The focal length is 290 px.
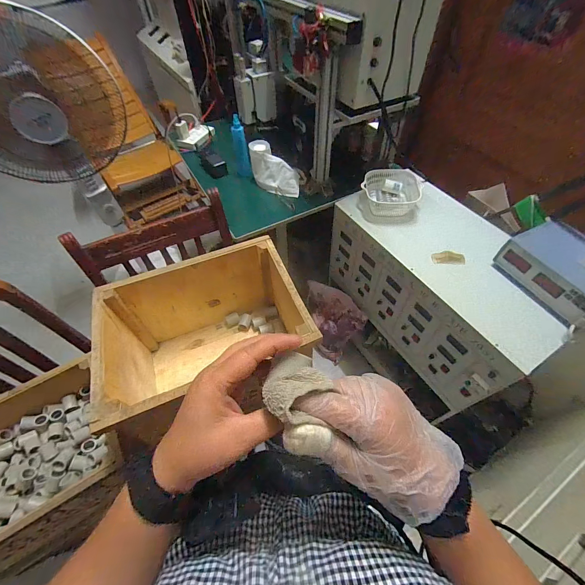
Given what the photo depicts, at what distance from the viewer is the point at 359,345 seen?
4.632 feet

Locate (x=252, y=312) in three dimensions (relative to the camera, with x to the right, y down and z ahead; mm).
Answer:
(-118, 59, 856)

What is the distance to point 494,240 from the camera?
848mm

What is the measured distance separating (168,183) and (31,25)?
1217mm

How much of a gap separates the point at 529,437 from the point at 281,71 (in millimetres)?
1610

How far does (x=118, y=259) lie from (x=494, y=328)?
3.218ft

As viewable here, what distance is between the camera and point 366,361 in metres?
1.402

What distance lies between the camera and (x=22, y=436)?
75.9 centimetres

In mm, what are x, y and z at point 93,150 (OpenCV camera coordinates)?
(-791, -565, 1165)

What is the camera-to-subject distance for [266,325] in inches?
32.70

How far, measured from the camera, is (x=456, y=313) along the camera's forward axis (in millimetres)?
747

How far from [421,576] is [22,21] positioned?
5.029ft

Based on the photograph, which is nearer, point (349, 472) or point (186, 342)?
point (349, 472)

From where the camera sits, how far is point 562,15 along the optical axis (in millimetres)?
837

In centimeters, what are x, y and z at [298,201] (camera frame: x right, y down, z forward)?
(2.1, -32.5, 103.9)

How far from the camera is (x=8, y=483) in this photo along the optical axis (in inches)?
27.57

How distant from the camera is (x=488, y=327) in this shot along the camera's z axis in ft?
2.304

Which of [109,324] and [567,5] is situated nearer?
[109,324]

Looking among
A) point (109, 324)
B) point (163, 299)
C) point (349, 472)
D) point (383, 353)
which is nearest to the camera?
point (349, 472)

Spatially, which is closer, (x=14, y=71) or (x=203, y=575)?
(x=203, y=575)

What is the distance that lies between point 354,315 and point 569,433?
2.725ft

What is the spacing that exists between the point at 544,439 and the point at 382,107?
50.50 inches

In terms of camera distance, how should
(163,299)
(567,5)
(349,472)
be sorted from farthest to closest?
(567,5) > (163,299) > (349,472)
